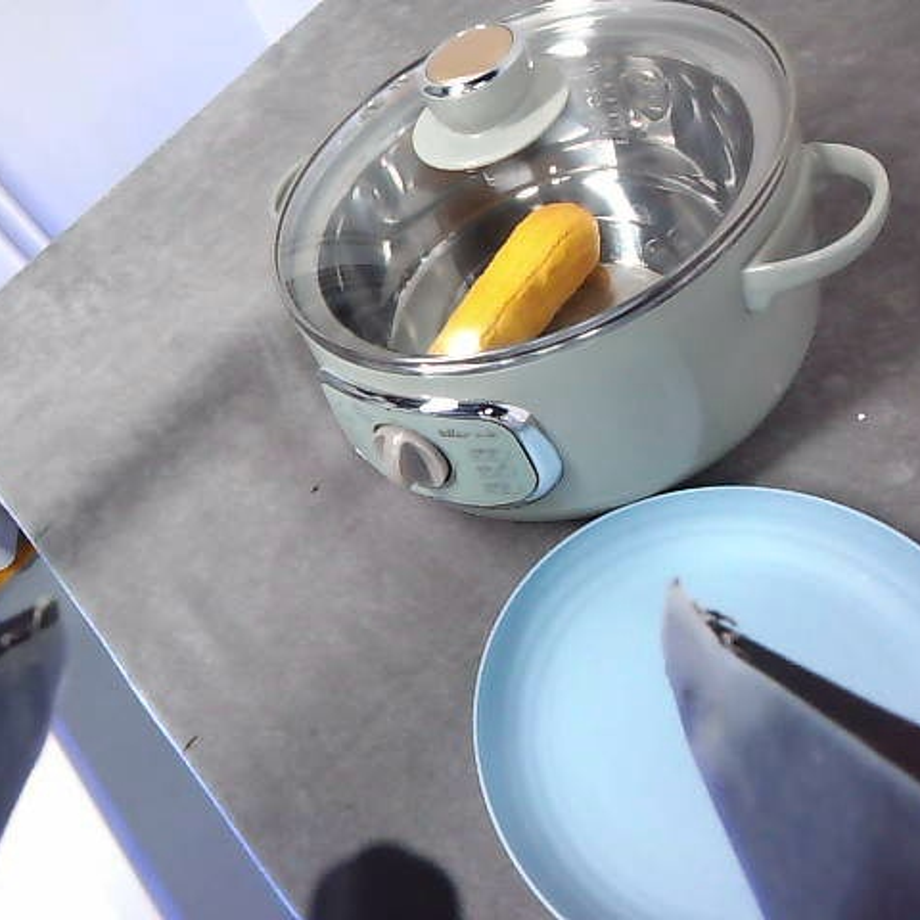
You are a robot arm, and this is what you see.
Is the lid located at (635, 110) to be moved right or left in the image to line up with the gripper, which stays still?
left
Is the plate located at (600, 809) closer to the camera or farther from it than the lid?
closer
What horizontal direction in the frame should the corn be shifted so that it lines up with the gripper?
left
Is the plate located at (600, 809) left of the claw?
Nope.
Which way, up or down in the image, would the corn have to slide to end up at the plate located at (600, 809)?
down
